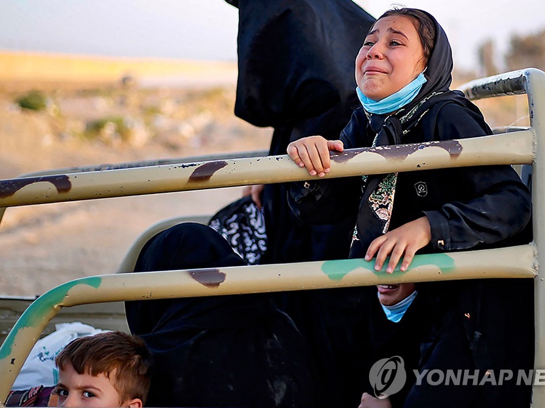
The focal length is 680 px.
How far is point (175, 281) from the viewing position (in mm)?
1442

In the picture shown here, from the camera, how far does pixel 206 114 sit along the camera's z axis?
30.8 metres

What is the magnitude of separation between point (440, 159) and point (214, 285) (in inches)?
21.7

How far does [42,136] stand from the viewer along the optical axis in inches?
739

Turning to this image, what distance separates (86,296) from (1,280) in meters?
7.16

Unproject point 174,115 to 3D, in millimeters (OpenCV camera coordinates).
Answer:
(-4260, -3838, 29537)

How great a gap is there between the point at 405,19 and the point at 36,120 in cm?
1982

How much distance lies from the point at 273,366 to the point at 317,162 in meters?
0.65

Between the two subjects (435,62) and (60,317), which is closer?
(435,62)

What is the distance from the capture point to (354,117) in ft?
6.73

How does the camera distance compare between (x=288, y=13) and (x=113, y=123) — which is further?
(x=113, y=123)

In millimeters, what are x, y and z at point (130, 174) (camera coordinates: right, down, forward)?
(-314, -66, 1501)

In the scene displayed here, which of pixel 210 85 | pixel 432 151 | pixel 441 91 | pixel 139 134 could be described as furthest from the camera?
pixel 210 85

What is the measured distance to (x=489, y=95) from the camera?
225cm

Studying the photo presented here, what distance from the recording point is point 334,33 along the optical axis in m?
2.53

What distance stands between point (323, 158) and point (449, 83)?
610 millimetres

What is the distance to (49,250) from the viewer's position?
32.3ft

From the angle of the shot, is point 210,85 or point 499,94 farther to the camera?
point 210,85

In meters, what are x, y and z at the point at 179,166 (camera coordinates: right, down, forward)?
(-0.21, -0.08, 1.50)

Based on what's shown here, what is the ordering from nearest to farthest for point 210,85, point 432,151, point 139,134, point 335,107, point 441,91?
1. point 432,151
2. point 441,91
3. point 335,107
4. point 139,134
5. point 210,85

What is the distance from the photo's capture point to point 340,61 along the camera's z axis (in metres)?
2.46

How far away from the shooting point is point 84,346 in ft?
5.76

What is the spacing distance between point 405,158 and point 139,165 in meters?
1.48
